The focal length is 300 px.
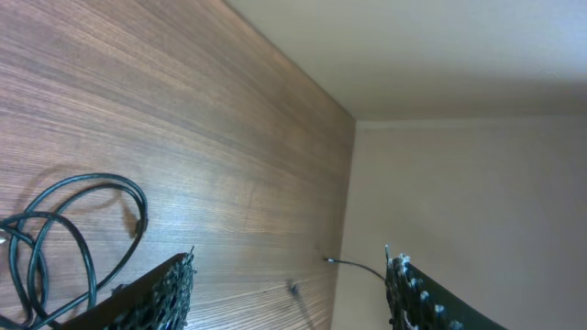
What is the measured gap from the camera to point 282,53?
64.5 centimetres

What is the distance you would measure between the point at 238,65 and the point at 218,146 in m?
0.15

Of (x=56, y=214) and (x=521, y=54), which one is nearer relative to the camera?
(x=56, y=214)

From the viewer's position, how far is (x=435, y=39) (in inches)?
21.10

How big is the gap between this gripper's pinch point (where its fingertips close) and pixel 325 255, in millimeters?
807

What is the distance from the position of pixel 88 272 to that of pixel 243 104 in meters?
0.35

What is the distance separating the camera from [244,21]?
0.55 metres

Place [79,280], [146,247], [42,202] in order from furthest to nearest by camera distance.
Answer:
[146,247]
[79,280]
[42,202]

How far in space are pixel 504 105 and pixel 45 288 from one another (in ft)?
3.12

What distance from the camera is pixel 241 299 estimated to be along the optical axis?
0.57 metres

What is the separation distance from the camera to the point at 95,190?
1.153 feet

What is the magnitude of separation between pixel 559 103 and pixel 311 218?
25.73 inches

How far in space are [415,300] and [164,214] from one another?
41.7 centimetres

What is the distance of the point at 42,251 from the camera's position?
1.021ft

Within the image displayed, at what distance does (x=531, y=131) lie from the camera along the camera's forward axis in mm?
760

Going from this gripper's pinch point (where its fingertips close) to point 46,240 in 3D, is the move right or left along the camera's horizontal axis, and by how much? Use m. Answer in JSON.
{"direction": "left", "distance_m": 0.263}

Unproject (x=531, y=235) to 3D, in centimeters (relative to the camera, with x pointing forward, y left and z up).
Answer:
(72.1, -58.1, -17.0)

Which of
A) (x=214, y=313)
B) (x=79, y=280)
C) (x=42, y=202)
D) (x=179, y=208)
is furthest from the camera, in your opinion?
(x=214, y=313)

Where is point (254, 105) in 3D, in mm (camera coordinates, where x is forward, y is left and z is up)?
(579, 77, 116)

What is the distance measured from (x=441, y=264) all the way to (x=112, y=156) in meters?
0.82

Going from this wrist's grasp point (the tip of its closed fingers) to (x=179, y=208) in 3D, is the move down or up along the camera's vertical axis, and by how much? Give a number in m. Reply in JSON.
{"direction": "down", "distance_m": 0.031}

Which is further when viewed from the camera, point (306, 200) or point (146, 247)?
point (306, 200)

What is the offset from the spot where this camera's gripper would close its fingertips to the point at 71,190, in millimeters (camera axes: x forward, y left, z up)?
(235, 249, 6)

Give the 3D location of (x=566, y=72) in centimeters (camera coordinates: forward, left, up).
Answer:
(57.7, -53.3, 18.2)

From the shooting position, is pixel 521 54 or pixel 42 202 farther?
pixel 521 54

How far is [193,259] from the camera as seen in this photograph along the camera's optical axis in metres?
0.47

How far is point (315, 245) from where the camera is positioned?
0.81 meters
